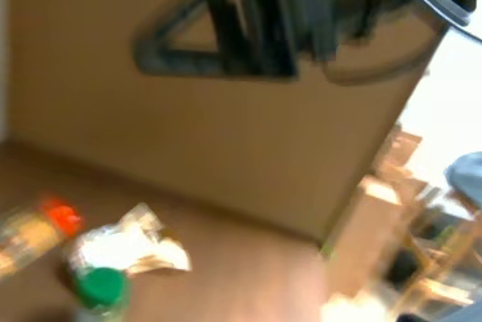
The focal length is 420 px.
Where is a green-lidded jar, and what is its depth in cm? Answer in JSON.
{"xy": [101, 286], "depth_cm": 55.2}
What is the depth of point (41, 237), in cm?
69.9
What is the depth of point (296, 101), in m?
0.847
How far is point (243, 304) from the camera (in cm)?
71.1
